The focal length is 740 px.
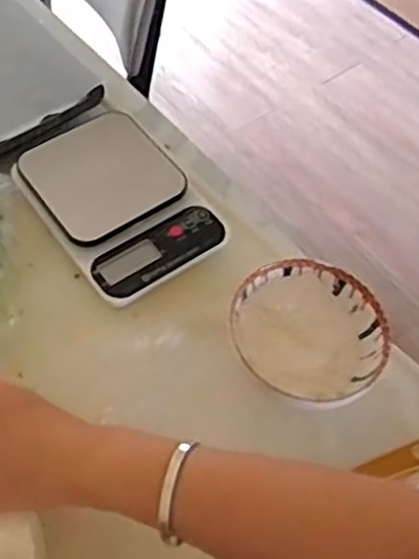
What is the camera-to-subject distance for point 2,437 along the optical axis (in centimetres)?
46.3

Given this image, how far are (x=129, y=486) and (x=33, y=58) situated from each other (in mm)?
456

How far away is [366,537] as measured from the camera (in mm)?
398

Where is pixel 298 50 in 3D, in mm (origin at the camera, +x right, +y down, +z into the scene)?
(225, -589, 1890)

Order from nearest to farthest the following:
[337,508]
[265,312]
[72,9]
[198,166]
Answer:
1. [337,508]
2. [265,312]
3. [198,166]
4. [72,9]

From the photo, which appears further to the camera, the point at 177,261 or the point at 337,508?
the point at 177,261

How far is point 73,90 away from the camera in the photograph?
2.320 ft

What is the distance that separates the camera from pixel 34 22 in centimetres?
74.1

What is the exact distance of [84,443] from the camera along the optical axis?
0.47 metres

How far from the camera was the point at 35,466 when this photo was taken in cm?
46.3

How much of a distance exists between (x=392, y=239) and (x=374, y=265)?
3.43 inches

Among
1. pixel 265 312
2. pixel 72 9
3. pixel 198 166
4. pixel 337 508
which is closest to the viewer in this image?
pixel 337 508

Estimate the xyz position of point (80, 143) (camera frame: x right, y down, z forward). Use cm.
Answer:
(-11.9, -12.5, 66.1)

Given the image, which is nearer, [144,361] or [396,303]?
[144,361]

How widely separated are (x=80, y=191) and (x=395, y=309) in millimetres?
1010

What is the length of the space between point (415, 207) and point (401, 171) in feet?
0.36

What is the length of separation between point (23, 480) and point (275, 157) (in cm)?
133.9

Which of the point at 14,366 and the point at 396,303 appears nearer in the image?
the point at 14,366

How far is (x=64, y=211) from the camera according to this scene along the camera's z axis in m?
0.63

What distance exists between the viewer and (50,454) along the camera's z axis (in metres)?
0.46

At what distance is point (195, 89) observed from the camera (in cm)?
178.3

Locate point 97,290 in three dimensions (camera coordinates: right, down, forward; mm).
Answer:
(-94, 8, 606)

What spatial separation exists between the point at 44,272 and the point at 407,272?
1094mm
